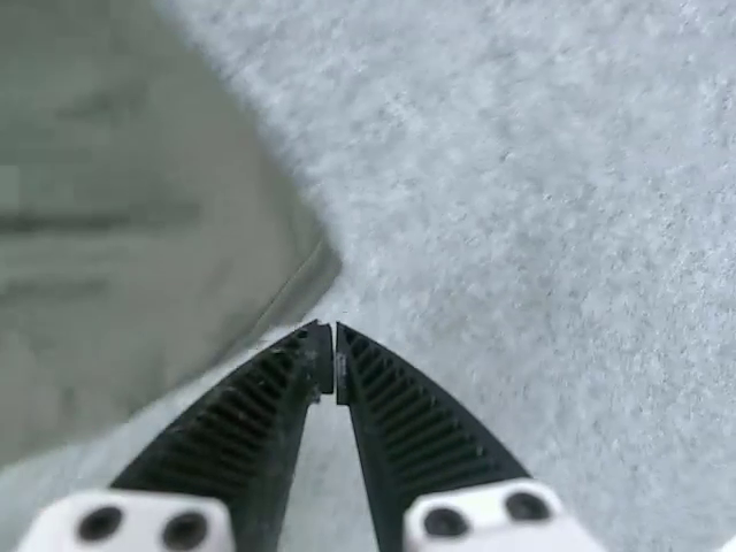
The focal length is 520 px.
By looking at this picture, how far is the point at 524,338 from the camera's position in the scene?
282 millimetres

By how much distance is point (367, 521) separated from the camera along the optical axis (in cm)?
28.8

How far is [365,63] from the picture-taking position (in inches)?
8.48

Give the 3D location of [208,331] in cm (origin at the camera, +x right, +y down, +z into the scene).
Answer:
(-6.7, 2.8, 22.9)

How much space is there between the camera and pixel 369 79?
0.714 feet

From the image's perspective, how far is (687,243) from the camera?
11.52 inches

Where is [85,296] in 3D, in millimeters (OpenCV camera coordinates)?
(-110, 11, 210)

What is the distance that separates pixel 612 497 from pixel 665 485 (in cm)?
4.4

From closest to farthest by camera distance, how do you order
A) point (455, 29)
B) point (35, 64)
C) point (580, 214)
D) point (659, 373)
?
point (35, 64) → point (455, 29) → point (580, 214) → point (659, 373)

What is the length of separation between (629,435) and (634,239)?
0.444 feet

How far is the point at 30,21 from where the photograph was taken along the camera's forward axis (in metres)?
0.18

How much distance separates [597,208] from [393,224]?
4.34 inches

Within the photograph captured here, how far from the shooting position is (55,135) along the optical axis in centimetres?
19.1

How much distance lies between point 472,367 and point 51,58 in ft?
0.75

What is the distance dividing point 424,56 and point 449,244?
0.09 metres

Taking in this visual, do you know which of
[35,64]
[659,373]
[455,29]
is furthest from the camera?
[659,373]

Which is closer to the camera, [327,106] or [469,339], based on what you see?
[327,106]

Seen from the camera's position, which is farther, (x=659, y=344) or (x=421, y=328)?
(x=659, y=344)

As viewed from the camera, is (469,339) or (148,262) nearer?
(148,262)

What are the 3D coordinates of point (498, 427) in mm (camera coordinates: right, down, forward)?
(78, 91, 299)

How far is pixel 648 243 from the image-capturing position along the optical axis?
0.29m

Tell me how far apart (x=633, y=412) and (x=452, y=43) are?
0.825 ft

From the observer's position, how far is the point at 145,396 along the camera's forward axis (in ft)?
0.75
